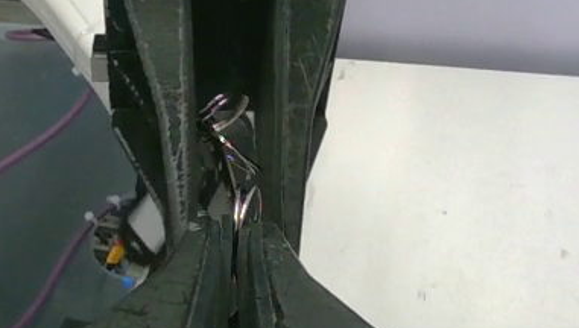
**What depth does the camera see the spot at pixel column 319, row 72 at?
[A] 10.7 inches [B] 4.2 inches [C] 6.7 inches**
[C] 6.7 inches

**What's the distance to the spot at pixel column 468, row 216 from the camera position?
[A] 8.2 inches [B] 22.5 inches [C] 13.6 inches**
[B] 22.5 inches

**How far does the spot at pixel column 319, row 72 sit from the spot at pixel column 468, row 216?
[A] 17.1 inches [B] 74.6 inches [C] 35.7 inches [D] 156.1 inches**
[A] 17.1 inches

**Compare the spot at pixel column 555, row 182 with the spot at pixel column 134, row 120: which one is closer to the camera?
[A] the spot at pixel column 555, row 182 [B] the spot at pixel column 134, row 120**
[B] the spot at pixel column 134, row 120

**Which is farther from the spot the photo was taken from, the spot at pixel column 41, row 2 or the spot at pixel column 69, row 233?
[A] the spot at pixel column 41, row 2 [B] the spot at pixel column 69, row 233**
[B] the spot at pixel column 69, row 233

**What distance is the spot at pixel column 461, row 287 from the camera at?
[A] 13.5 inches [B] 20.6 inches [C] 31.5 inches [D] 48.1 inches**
[B] 20.6 inches

